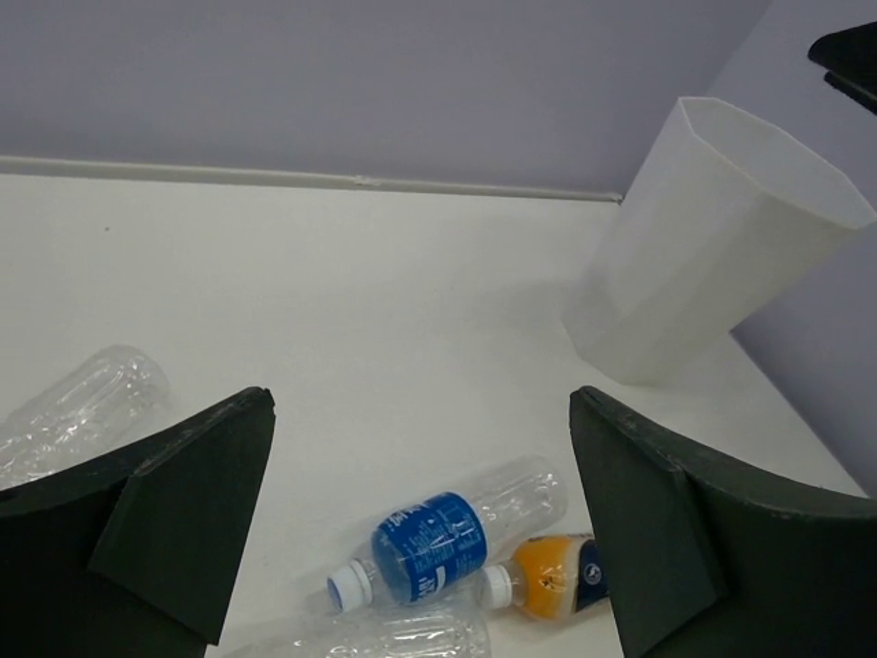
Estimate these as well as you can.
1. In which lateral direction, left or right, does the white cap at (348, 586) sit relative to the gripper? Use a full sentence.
The lateral correction needed for the white cap at (348, 586) is to the left.
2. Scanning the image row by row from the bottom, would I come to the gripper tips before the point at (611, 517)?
No.
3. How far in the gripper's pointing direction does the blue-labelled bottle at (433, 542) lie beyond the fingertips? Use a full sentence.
Ignoring sideways offset, the blue-labelled bottle at (433, 542) is ahead of the fingertips along the tool axis by 0.047 metres.
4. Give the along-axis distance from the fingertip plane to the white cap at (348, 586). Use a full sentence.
The fingertips would come level with the white cap at (348, 586) after a forward move of 0.017 metres.
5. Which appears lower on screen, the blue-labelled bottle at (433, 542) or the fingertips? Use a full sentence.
In the frame, the blue-labelled bottle at (433, 542) appears lower than the fingertips.
